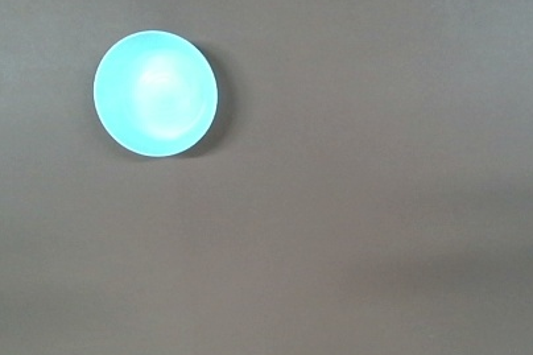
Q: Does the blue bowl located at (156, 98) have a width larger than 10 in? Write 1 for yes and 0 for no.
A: 0
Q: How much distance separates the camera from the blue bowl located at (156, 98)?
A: 53.5 cm
